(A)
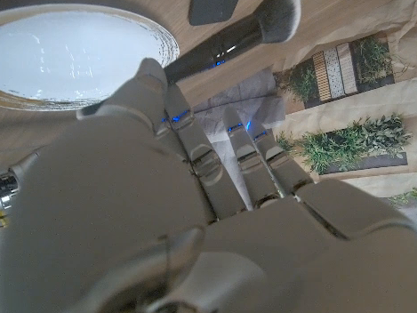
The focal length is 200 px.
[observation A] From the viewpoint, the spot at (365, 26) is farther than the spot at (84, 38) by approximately 19.6 cm.
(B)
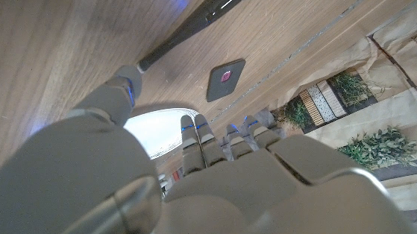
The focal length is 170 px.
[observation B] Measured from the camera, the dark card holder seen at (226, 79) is 30.4 cm away.
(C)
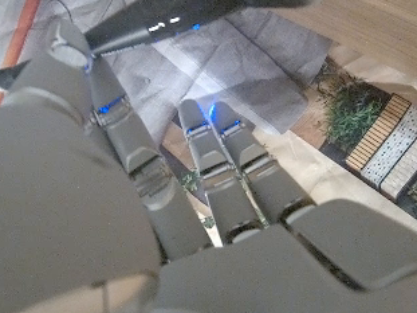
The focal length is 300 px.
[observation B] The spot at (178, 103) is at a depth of 30.8 cm.
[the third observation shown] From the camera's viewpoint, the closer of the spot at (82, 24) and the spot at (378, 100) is the spot at (378, 100).
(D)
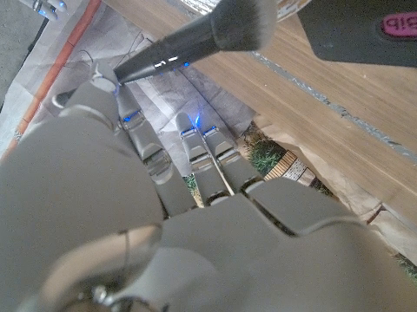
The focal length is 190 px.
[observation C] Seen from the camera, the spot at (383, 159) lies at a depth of 48.6 cm.
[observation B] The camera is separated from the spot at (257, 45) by 26.6 cm.
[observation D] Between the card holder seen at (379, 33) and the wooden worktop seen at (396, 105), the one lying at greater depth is the wooden worktop.
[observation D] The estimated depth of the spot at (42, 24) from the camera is 63.8 cm.
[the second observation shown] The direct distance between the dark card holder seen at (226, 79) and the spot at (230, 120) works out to 28.5 cm.
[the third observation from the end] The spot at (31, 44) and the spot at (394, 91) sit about 70.1 cm from each other.
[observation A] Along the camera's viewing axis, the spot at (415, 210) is 43.6 cm out.
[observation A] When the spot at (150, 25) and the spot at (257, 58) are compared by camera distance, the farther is the spot at (257, 58).
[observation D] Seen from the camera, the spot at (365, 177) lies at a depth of 42.8 cm.
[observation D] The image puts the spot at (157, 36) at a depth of 52.5 cm.
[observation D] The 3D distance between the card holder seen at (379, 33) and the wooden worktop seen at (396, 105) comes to 8.7 cm.
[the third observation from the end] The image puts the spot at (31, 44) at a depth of 13.0 cm.
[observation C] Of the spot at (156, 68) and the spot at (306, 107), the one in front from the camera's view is the spot at (306, 107).
